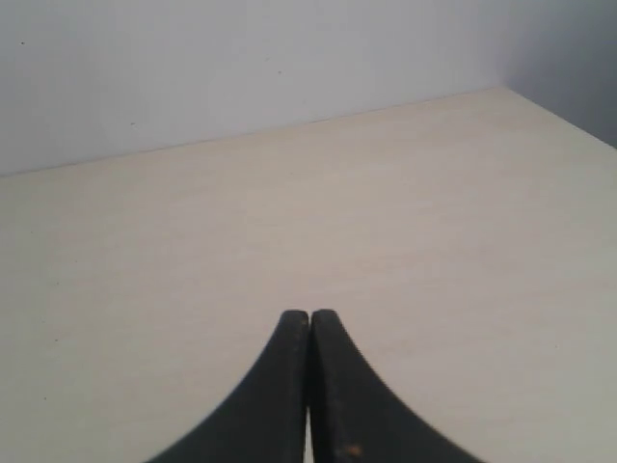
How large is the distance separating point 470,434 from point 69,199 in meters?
0.499

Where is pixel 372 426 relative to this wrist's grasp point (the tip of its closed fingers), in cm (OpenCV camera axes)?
(1.0, -0.1, -5.0)

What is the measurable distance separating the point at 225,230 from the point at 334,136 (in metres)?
0.227

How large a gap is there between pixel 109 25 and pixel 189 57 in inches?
3.78

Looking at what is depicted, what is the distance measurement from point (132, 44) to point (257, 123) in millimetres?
186

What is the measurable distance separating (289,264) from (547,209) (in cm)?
24.5

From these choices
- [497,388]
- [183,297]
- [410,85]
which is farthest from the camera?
[410,85]

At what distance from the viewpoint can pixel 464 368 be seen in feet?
1.029

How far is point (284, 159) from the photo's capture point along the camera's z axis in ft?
1.944

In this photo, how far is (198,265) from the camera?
43.4cm

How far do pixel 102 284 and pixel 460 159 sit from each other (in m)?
0.394

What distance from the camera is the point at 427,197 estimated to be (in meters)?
0.485

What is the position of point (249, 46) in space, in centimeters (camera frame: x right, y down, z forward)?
(-7.3, -21.1, 60.6)

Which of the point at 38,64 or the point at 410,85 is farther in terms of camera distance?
the point at 410,85

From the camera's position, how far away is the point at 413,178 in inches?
20.42

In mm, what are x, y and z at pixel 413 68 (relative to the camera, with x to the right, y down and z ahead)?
(147, -201, 661)

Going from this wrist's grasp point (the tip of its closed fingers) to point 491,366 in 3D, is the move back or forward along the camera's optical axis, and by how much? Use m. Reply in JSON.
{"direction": "forward", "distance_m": 0.194}

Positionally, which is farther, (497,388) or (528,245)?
(528,245)

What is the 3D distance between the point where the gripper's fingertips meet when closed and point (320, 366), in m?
0.030

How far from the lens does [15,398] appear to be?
1.085 feet

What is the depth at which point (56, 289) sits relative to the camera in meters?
0.426

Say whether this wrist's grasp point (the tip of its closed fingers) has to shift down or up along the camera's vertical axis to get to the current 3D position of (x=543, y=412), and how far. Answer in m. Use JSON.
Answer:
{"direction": "down", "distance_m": 0.086}

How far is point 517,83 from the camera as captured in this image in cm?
70.5

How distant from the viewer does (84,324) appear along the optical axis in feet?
1.263

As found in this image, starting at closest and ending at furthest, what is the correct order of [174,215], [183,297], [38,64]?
[183,297] → [174,215] → [38,64]

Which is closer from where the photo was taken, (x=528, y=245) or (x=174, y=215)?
(x=528, y=245)

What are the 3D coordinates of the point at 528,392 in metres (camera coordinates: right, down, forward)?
(0.137, 0.110, 0.296)
